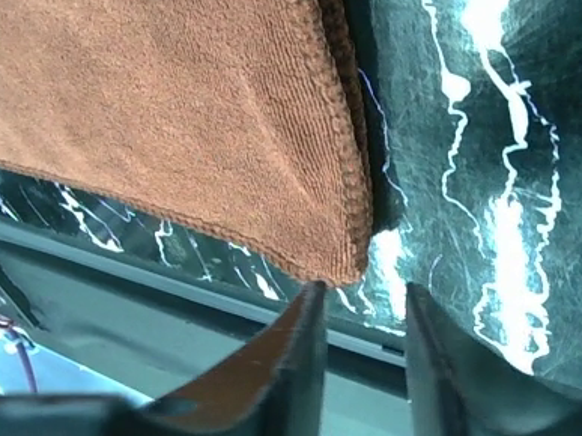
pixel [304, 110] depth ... 14.9 cm
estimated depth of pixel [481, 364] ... 8.8 cm
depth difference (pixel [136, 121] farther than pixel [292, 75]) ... 6.2 cm
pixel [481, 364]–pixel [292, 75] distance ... 8.4 cm
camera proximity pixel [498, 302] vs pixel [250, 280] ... pixel [498, 302]
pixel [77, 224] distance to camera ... 31.5 cm
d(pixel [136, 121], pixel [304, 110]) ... 7.8 cm
